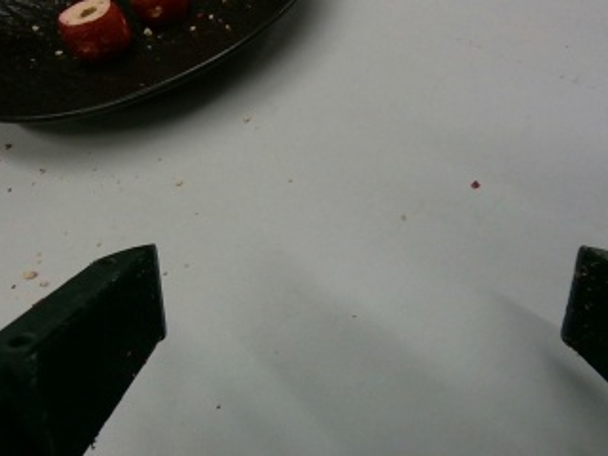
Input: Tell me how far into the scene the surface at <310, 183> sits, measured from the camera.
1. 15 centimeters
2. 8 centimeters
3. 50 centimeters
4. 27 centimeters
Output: 1
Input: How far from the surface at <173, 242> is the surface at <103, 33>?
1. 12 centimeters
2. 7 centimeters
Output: 1
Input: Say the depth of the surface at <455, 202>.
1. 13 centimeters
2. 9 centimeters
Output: 1
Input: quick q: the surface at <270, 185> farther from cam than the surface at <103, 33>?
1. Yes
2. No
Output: 2
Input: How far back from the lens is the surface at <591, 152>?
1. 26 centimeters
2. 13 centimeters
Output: 2
